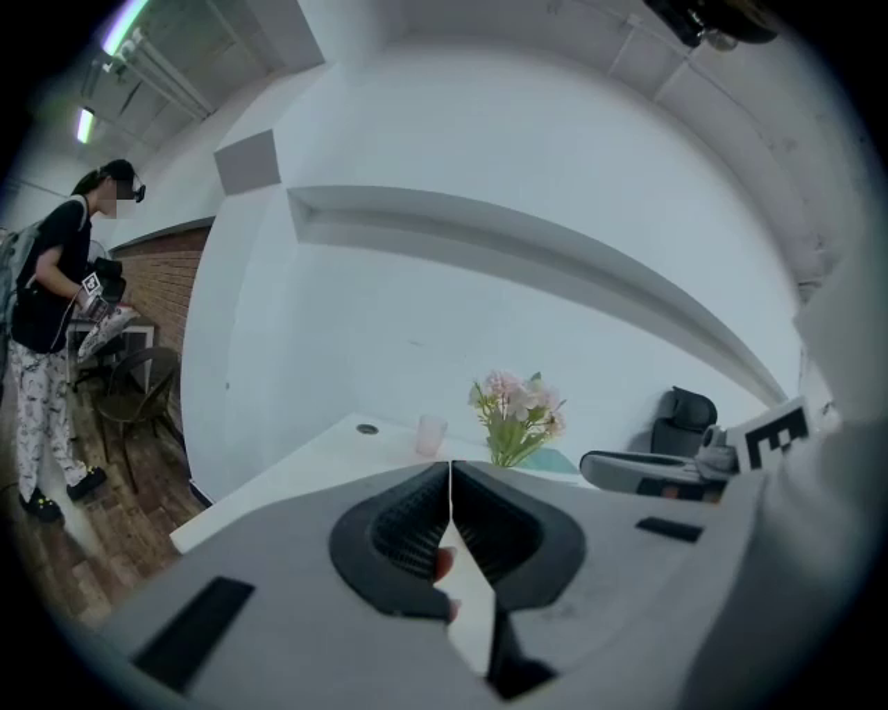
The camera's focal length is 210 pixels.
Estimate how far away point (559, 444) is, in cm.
67.7
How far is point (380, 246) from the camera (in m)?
0.68
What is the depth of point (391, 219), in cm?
67.2
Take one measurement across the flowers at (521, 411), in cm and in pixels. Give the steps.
True size ≈ 11.2 cm
Opposite edges: (483, 426), (557, 398)
Apparent size = sqrt((557 - 483)^2 + (426 - 398)^2) = 79 px
